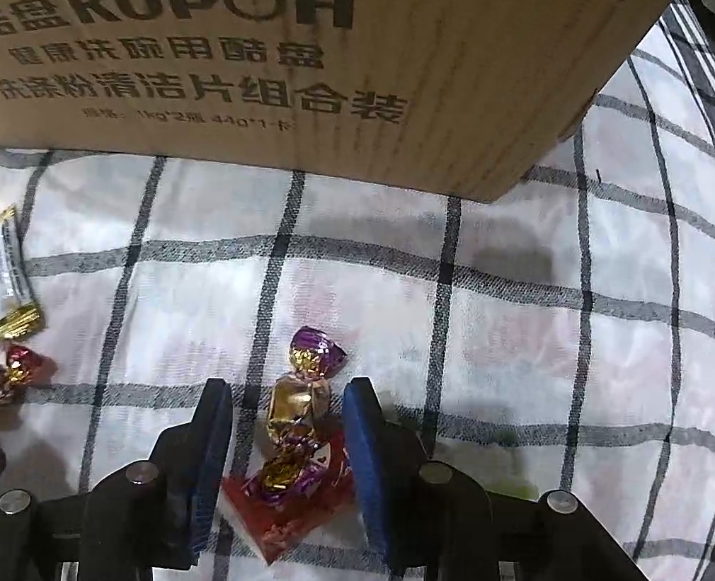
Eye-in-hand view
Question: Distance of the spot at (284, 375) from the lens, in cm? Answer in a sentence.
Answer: In this image, the depth of the spot at (284, 375) is roughly 14.3 centimetres.

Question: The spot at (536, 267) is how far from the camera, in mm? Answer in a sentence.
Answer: The depth of the spot at (536, 267) is 160 millimetres.

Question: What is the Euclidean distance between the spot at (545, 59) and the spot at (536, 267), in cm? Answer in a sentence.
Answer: The 3D distance between the spot at (545, 59) and the spot at (536, 267) comes to 9.6 centimetres.

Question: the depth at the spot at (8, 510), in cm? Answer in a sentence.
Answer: The spot at (8, 510) appears at a camera distance of 5.7 centimetres.

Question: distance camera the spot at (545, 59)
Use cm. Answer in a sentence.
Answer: From where the picture was taken, the spot at (545, 59) is about 7.8 centimetres away.

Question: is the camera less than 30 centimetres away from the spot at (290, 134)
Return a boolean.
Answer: true

